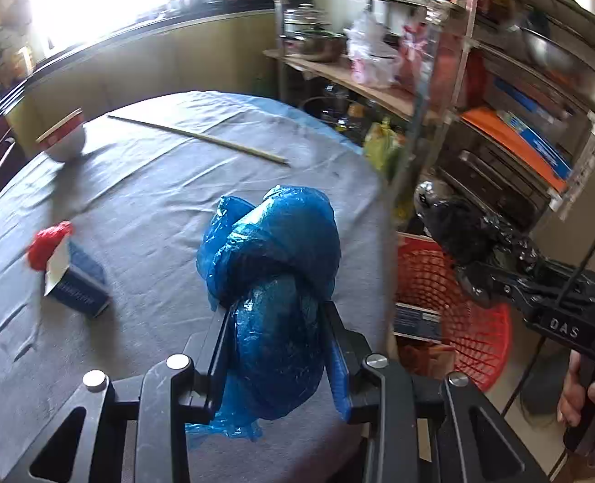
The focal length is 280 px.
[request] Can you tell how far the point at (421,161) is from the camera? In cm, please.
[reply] It's 66.9 cm away.
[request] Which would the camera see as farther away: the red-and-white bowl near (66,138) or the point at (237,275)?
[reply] The farther one is the red-and-white bowl near (66,138).
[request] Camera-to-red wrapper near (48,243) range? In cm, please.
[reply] I'd estimate 26.4 cm.
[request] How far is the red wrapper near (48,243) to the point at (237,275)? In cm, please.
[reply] My estimate is 34.5 cm.
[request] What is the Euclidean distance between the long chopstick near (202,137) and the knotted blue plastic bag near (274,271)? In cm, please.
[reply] Somewhere around 44.5 cm.
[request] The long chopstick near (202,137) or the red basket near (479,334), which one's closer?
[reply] The red basket is nearer.
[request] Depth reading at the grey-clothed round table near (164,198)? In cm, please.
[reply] 37.1 cm, roughly.
